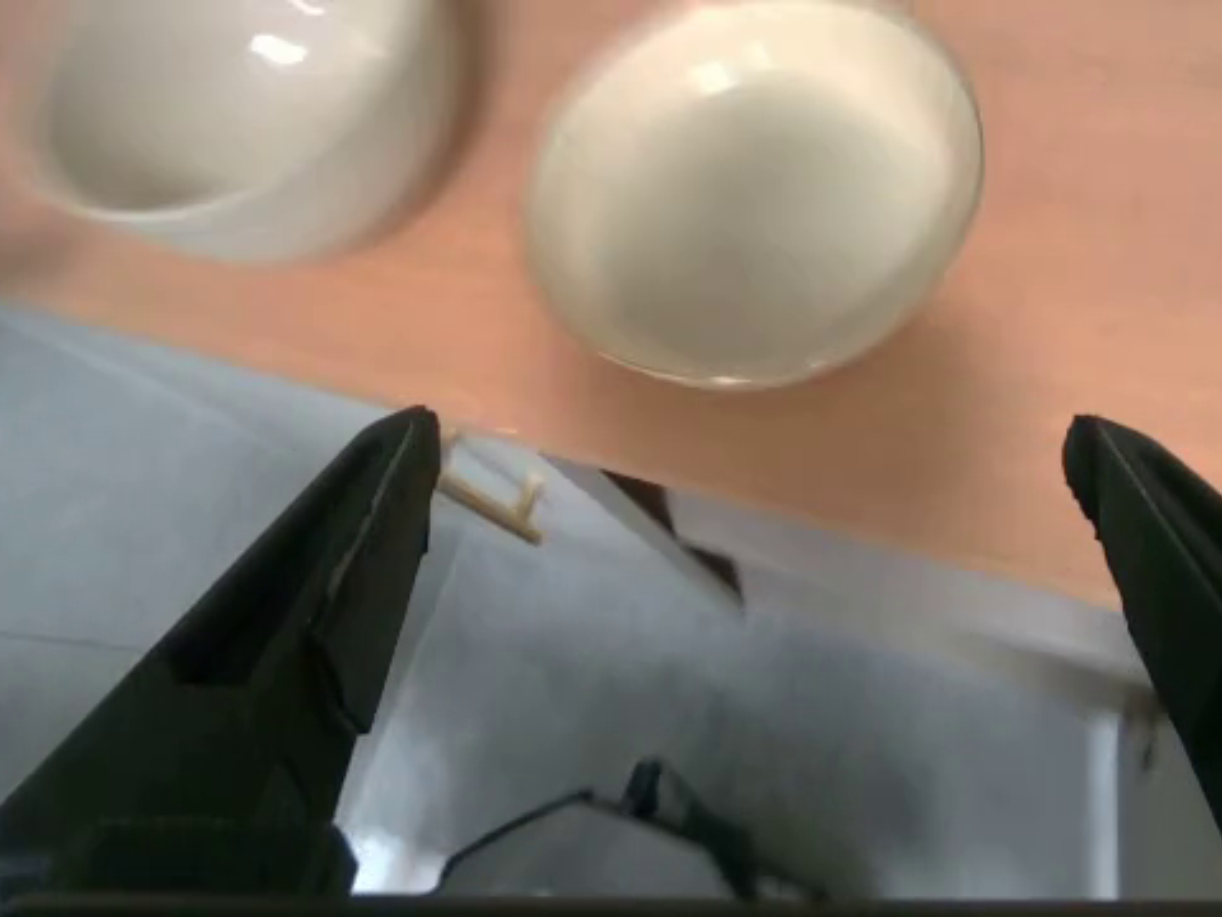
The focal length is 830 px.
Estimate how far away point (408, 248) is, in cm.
33.1
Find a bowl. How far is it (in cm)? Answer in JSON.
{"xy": [759, 177], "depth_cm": 31.2}
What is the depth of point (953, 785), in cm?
87.4
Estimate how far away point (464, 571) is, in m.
1.072
